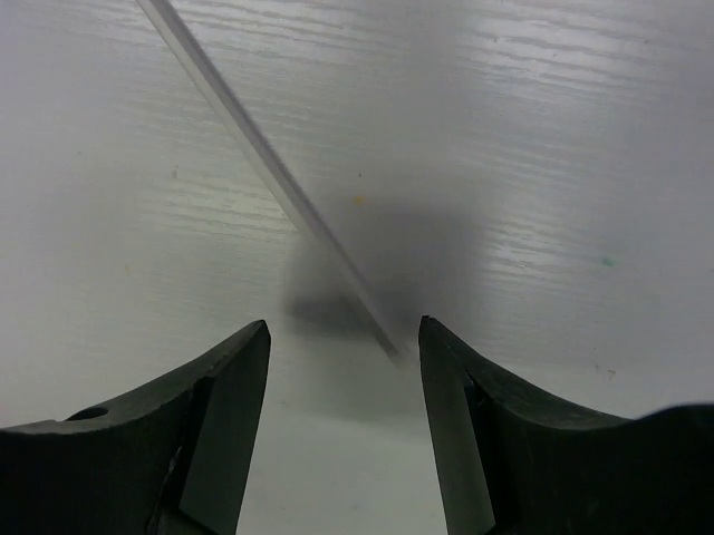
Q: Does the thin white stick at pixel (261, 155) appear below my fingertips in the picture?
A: No.
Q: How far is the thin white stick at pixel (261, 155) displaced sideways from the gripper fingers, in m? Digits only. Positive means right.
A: -0.026
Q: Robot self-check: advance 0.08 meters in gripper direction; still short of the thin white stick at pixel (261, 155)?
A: No.
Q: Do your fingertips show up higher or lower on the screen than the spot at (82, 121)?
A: Lower.
